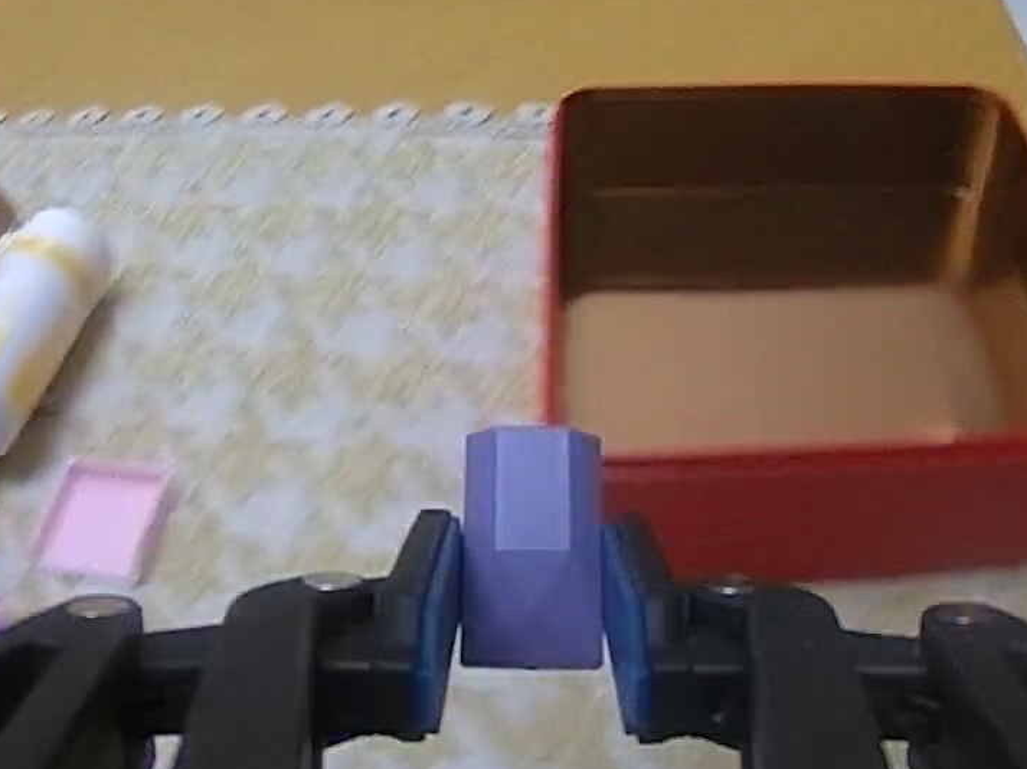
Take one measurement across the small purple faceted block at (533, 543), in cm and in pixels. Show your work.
Actual size ≈ 3.1 cm
Endpoints: (533, 425), (533, 670)
Size in the image = 670 − 425 = 245 px
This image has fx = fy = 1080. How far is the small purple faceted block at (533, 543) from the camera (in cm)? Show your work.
Depth = focal length × actual size ÷ size in the image = 1080 × 3.1 ÷ 245 = 13.7 cm
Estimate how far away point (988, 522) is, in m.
0.29
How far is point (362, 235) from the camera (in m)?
0.45
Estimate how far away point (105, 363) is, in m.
0.40
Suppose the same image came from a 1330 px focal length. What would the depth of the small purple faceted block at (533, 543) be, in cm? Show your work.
Depth = focal length × actual size ÷ size in the image = 1330 × 3.1 ÷ 245 = 16.8 cm
